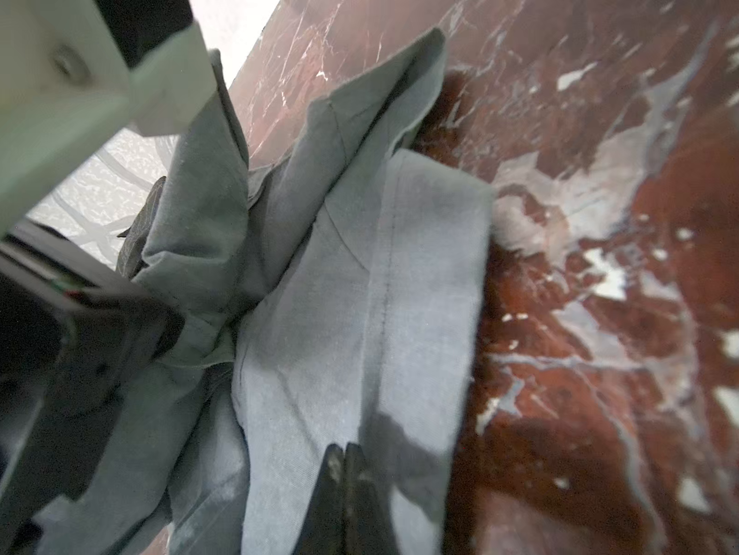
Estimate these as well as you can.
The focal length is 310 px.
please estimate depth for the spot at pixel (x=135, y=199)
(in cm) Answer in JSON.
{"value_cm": 62.6}
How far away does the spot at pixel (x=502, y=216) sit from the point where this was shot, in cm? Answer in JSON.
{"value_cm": 10.0}
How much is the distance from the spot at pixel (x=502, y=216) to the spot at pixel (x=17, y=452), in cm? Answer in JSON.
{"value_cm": 12.2}
